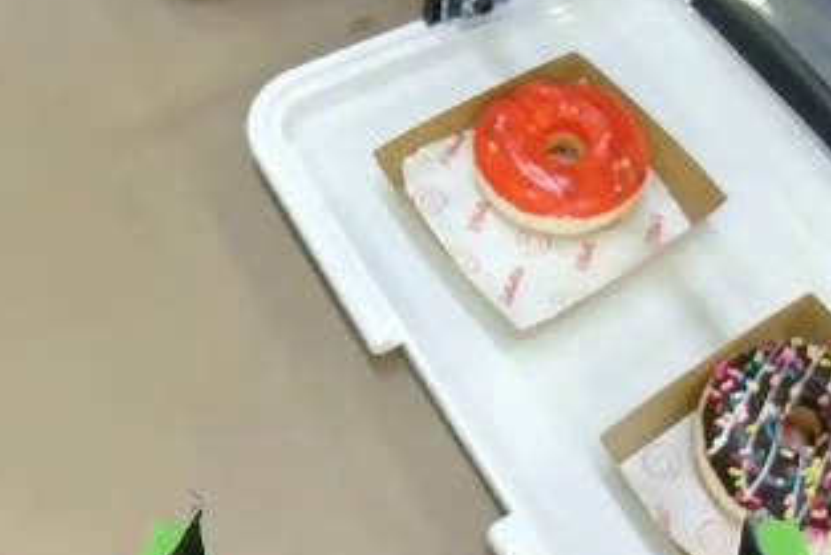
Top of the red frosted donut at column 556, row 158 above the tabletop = 4.4 centimetres
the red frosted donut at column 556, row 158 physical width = 9.1 centimetres
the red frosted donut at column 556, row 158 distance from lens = 50.0 centimetres
